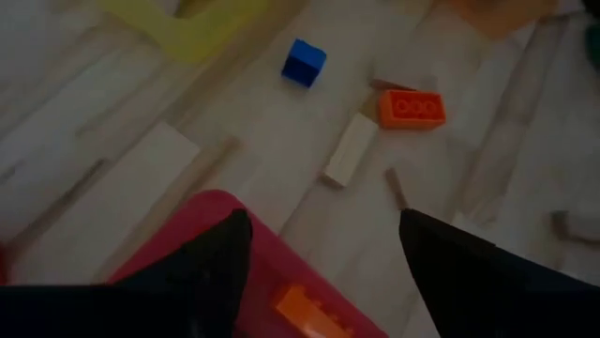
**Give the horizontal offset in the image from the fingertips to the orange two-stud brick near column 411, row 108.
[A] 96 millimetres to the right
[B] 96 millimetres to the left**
A

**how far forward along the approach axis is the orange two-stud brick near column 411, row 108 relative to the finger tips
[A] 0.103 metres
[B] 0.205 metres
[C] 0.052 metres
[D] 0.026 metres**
B

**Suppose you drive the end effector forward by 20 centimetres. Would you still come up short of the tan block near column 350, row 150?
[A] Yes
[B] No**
B

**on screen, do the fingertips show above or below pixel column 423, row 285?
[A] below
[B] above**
B

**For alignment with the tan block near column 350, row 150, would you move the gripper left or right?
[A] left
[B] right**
B

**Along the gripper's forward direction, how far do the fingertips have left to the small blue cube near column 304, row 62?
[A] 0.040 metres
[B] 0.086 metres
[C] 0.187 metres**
C

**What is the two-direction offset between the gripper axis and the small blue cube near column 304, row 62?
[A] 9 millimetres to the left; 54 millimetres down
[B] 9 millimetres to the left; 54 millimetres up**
B

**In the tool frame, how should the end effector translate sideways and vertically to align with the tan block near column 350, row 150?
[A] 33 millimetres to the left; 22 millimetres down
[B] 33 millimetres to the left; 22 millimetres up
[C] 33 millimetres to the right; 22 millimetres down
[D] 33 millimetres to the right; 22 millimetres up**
C

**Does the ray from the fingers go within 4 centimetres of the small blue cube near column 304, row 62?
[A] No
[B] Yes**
A

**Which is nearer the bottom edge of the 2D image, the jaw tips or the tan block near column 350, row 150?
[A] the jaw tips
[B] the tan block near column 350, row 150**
A

